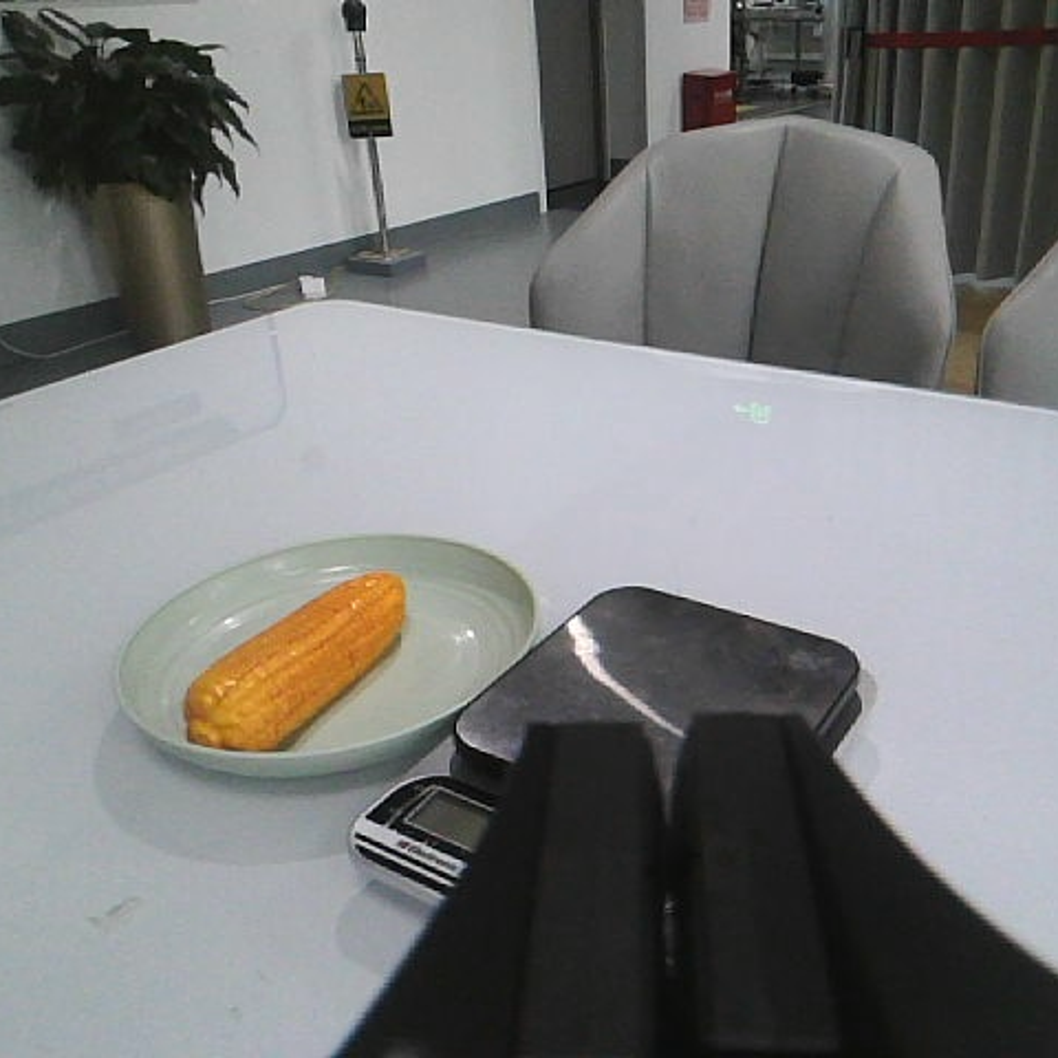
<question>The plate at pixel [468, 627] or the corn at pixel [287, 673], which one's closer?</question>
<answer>corn</answer>
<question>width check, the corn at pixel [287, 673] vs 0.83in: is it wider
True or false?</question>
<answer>true</answer>
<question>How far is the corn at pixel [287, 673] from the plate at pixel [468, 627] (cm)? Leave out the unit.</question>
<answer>10.9</answer>
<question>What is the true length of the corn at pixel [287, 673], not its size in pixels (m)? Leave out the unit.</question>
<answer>0.126</answer>
